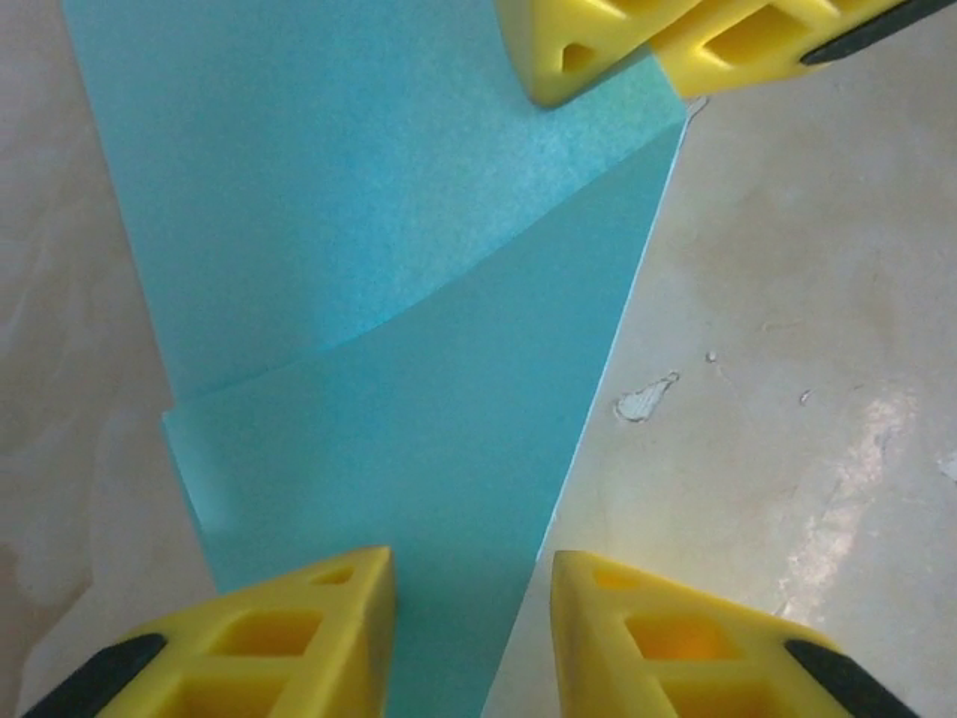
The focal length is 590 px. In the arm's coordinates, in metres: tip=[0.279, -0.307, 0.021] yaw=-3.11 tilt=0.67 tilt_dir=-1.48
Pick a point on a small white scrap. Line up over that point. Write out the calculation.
Small white scrap: pixel (636, 407)
Spot straight below the gripper: (474, 576)
Gap right in the picture ~ 0.028 m
Gap up in the picture ~ 0.029 m
Picture right, in the arm's axes = (cos(yaw), sin(yaw)) = (cos(-3.11), sin(-3.11)) = (-1.000, -0.032)
Picture up, in the arm's axes = (-sin(yaw), cos(yaw)) = (0.032, -1.000)
Move = gap right * picture right + gap up * picture up = 0.028 * (-1.000, -0.032) + 0.029 * (0.032, -1.000) = (-0.027, -0.030) m
Target = tip + move = (0.279, -0.307) + (-0.027, -0.030) = (0.252, -0.337) m
Distance to move = sqrt((-0.027)**2 + (-0.030)**2) = 0.040 m
Lined up already (within 0.02 m)? 0.040 >= 0.02, so no
